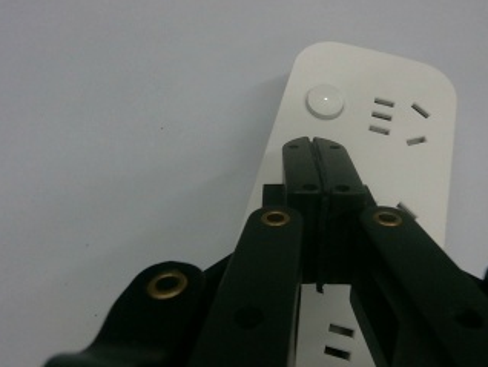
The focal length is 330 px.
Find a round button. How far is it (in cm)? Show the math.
Position in the image: (324, 102)
Opposite edges: (307, 102), (342, 102)
Size in the image = 342 - 307 = 35 px
Physical size: about 1.4 cm
Depth = focal length * physical size / size in the image = 330 * 1.4 / 35 = 13.2 cm
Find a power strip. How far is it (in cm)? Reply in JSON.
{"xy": [369, 100], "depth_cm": 13.4}
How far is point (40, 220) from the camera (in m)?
0.141
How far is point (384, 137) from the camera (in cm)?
12.8
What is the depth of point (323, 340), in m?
0.101
